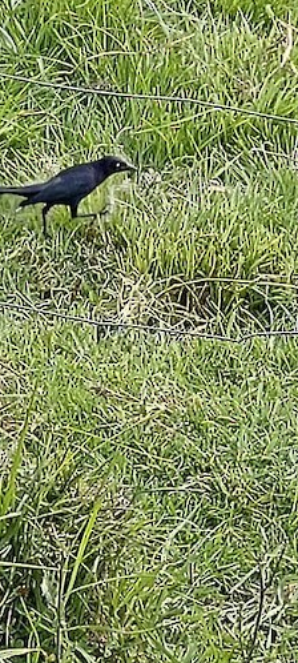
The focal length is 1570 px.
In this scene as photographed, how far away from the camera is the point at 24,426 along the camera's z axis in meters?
3.65

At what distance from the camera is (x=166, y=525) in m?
3.67

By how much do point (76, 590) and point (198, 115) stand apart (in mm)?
2176

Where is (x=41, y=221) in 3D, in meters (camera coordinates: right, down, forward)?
(-0.31, -0.32, 4.56)

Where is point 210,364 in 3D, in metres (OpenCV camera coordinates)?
(0.16, 0.09, 4.20)

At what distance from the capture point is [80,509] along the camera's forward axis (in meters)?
3.49

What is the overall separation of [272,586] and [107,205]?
1507 millimetres

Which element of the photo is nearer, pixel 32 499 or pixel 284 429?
pixel 32 499

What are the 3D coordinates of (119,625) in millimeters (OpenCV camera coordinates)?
(-63, 620, 3338)

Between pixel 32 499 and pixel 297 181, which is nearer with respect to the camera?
pixel 32 499

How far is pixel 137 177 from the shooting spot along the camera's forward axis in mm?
4841

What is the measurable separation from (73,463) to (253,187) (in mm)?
1493

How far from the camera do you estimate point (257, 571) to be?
11.8 feet

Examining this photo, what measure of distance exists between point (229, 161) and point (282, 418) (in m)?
1.18

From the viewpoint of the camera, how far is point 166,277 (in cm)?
447

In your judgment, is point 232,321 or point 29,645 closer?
point 29,645

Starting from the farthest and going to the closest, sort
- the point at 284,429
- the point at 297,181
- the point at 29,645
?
the point at 297,181
the point at 284,429
the point at 29,645

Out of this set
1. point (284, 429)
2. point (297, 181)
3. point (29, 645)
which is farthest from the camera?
point (297, 181)

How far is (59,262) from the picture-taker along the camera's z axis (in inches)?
176

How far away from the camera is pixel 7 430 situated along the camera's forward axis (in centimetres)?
371

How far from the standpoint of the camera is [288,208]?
4.78m

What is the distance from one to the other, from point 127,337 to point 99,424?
41 centimetres

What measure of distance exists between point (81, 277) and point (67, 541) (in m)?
1.18
